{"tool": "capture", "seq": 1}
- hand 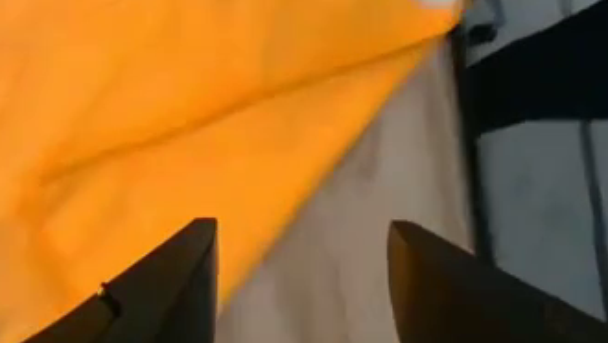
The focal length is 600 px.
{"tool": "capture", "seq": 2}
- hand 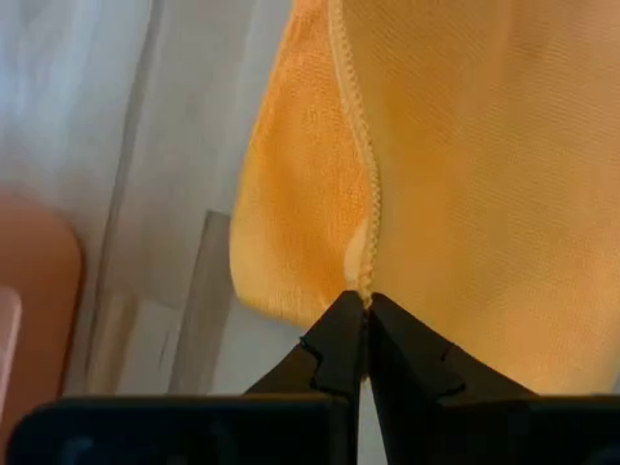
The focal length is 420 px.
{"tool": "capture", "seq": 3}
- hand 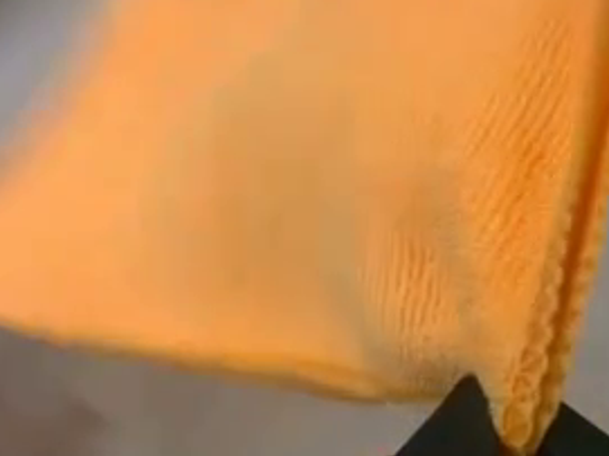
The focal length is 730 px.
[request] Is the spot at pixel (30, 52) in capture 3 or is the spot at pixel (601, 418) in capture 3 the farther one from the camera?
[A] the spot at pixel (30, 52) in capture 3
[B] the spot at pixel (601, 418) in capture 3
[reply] [A] the spot at pixel (30, 52) in capture 3
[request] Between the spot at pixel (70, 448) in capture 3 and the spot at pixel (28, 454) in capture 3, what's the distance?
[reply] 0.019 m.
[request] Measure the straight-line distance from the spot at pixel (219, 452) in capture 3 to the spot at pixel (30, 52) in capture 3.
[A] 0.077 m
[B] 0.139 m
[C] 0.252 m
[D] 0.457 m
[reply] [C] 0.252 m
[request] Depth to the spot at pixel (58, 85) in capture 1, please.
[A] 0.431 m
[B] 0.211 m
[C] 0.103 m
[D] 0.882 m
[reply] [B] 0.211 m
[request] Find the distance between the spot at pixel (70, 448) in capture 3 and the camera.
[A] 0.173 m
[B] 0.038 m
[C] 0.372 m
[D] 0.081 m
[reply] [C] 0.372 m
